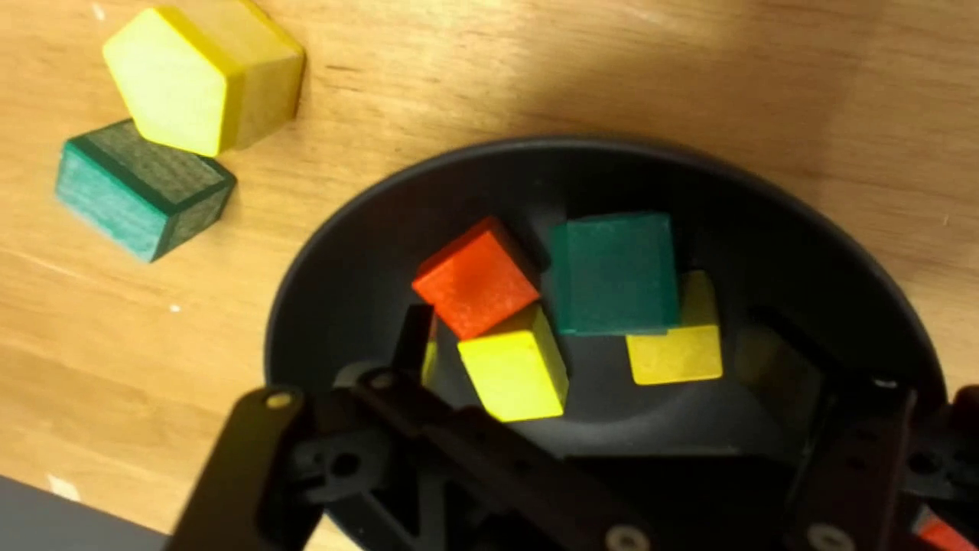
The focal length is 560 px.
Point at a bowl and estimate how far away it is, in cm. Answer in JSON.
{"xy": [498, 188], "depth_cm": 16.8}
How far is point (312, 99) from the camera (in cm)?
19.2
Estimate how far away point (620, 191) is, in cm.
16.2
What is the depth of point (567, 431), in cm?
21.9
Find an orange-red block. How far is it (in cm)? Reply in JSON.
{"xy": [474, 284], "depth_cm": 17.2}
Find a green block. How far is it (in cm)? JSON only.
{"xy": [616, 271], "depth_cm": 15.6}
